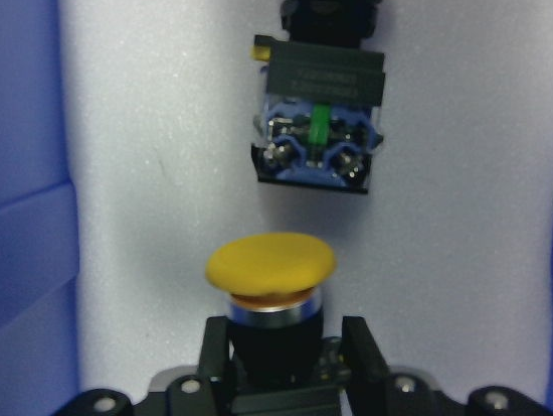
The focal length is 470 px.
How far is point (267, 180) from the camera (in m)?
0.13
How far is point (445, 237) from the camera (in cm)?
16.3
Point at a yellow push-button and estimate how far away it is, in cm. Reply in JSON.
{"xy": [269, 264], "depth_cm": 14.1}
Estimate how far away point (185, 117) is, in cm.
15.9
